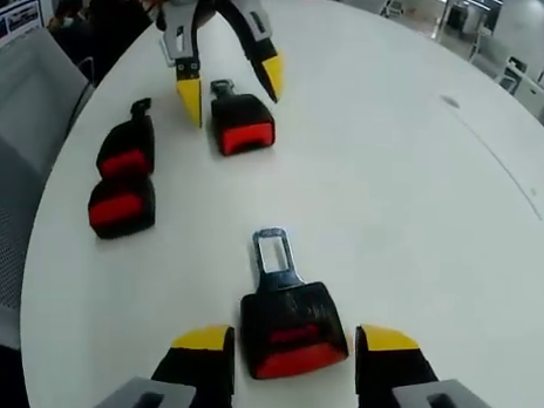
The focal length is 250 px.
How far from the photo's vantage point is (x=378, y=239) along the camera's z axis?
0.18 m

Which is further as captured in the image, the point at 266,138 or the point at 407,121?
the point at 407,121

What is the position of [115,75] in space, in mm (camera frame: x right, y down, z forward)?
(-321, -269, 386)

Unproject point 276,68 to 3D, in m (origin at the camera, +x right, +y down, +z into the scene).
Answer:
(0.002, -0.130, 0.213)

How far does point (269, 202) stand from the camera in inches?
7.72

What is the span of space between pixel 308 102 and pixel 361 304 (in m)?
0.23

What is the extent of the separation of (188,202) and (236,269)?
71mm

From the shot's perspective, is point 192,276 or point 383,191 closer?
point 192,276

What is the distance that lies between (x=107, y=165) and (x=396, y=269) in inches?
9.52

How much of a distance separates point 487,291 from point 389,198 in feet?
0.42

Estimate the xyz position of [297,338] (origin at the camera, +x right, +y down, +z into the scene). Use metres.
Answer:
(0.012, 0.065, 0.108)

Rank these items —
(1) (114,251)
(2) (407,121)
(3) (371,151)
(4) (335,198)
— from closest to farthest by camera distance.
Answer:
1. (1) (114,251)
2. (4) (335,198)
3. (3) (371,151)
4. (2) (407,121)

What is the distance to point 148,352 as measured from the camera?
11.9 centimetres

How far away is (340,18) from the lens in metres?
0.60

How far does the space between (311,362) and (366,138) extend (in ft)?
0.74

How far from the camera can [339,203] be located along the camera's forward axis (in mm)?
199

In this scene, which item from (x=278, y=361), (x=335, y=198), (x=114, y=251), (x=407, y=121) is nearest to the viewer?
(x=278, y=361)

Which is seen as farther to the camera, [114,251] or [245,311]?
[114,251]

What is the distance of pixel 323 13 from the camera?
2.071 feet

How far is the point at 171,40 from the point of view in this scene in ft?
0.59

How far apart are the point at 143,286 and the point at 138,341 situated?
0.04 metres

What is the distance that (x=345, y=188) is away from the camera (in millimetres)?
210

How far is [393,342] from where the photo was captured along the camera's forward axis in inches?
3.08
